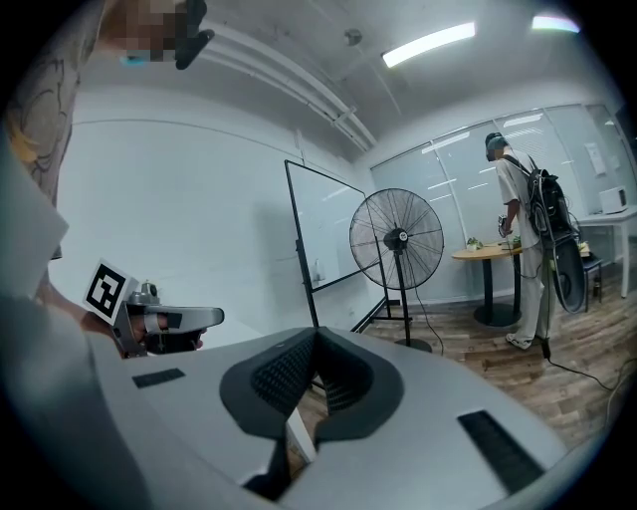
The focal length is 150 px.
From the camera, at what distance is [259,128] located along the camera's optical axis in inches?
48.07

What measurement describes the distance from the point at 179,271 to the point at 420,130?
3.33 meters

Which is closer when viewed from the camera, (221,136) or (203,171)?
(203,171)

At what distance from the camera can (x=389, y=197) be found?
3.537ft

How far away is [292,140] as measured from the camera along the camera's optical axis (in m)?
1.55

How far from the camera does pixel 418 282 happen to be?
41.93 inches

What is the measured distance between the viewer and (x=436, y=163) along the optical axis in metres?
1.73

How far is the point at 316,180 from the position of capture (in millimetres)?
1154

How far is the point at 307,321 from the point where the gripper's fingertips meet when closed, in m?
1.22

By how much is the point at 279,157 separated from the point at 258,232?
828 mm

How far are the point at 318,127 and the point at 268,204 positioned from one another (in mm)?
1955

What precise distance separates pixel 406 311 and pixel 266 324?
1125 millimetres

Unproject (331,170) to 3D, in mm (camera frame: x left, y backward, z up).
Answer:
(-200, -1998, 1129)

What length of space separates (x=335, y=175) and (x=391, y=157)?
1.09 metres

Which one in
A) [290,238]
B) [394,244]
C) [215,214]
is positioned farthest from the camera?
[290,238]

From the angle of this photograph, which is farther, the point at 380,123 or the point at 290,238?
the point at 380,123

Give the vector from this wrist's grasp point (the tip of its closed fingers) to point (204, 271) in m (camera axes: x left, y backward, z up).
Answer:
(0.643, -0.636, -0.069)

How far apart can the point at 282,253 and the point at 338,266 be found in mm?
452

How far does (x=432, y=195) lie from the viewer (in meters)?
1.84

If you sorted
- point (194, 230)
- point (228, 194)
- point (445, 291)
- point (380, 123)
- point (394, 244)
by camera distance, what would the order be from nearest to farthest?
point (194, 230) → point (228, 194) → point (394, 244) → point (445, 291) → point (380, 123)

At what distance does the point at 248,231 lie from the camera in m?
0.99

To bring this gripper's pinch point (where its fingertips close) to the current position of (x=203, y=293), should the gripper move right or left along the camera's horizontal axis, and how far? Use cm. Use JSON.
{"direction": "left", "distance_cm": 63.7}

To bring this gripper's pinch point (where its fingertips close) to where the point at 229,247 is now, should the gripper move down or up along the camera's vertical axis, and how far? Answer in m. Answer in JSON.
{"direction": "up", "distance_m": 0.070}

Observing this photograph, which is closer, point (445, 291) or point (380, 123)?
point (445, 291)

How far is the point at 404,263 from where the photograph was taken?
3.694 ft

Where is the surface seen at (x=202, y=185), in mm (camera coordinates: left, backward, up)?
(748, -795, 418)

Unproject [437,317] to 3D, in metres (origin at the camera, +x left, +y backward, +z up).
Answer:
(-1.506, -1.517, -0.846)
